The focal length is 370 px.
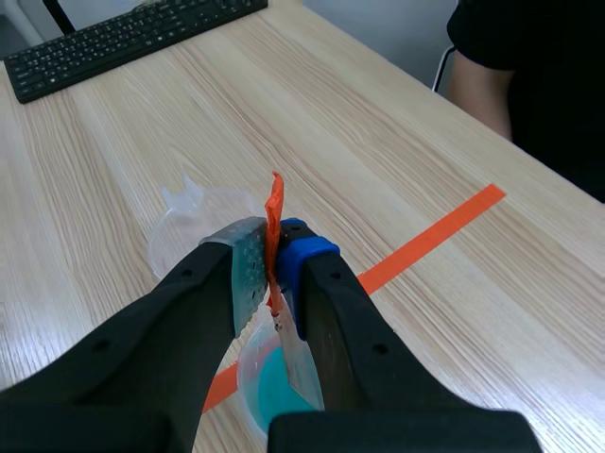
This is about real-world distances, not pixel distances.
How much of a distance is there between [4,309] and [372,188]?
1.320 feet

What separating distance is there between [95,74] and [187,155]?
25.2 cm

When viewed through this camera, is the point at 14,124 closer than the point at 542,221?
No

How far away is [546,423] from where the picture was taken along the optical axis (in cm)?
28.0

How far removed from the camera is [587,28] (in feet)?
1.22

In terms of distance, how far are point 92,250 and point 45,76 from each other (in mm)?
340

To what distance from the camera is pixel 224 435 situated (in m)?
0.29

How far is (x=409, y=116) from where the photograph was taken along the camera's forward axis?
47.2 cm

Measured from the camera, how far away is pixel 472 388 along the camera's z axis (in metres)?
0.30

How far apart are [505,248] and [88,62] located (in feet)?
2.09

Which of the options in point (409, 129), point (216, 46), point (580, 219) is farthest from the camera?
point (216, 46)

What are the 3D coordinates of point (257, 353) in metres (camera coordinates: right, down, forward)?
(-0.033, 0.085, 0.244)

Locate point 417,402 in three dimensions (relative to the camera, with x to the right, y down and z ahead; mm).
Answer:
(17, 27, 56)

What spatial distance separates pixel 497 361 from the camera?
1.005 feet

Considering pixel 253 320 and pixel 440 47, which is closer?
pixel 253 320

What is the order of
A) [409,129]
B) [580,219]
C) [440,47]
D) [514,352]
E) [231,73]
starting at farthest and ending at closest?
[440,47] → [231,73] → [409,129] → [580,219] → [514,352]

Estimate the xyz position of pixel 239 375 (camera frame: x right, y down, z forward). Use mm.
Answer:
(-43, 94, 230)

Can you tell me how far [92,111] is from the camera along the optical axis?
523mm

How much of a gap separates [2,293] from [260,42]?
481 millimetres

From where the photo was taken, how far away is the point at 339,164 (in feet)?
1.43

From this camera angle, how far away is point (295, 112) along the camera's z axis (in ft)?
1.61

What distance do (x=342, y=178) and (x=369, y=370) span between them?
373mm

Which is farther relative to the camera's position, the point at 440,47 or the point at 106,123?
the point at 440,47
